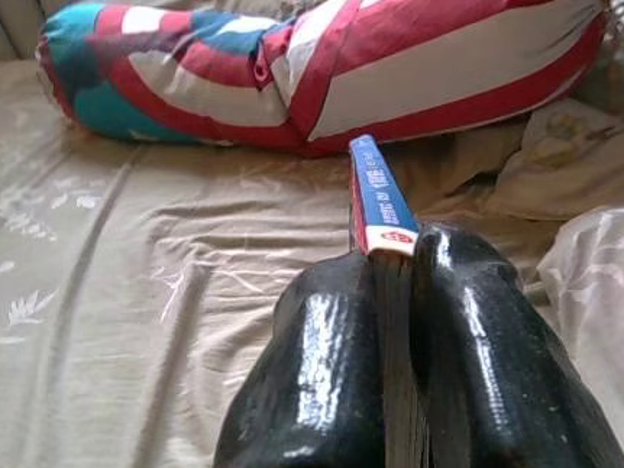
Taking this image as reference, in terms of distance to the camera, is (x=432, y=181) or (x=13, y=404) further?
(x=432, y=181)

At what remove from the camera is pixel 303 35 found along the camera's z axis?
0.811m

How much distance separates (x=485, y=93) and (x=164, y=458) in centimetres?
51.6

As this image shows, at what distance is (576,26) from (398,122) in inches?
9.42

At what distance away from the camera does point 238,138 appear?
2.941 ft

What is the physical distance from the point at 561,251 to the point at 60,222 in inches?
25.98

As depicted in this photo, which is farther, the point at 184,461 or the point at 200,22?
the point at 200,22

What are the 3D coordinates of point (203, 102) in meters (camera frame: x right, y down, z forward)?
(-0.159, -0.192, 0.884)

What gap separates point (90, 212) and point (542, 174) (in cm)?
61.6

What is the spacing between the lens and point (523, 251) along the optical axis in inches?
25.78

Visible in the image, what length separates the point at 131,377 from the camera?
58.7 cm

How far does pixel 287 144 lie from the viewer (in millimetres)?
873

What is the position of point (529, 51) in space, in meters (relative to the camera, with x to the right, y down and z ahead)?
(0.237, -0.199, 0.623)

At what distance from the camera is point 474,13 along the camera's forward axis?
0.628 metres

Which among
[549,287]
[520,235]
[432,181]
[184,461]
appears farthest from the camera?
[432,181]

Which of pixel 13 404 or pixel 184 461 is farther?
pixel 13 404

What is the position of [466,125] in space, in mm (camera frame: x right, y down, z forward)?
(194, -136, 721)

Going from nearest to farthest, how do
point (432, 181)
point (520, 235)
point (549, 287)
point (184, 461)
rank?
point (184, 461) → point (549, 287) → point (520, 235) → point (432, 181)

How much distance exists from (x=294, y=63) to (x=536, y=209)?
0.380m

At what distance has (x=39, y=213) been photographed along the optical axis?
86.3cm

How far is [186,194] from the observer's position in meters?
0.845

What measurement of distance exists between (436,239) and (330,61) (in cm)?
71.9

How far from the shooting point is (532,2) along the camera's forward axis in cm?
59.7
